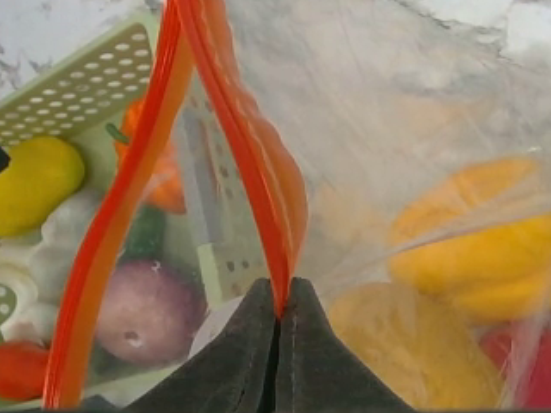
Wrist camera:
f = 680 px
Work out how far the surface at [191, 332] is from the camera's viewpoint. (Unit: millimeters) 432
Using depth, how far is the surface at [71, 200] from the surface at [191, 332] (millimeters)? 140
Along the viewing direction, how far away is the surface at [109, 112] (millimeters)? 505
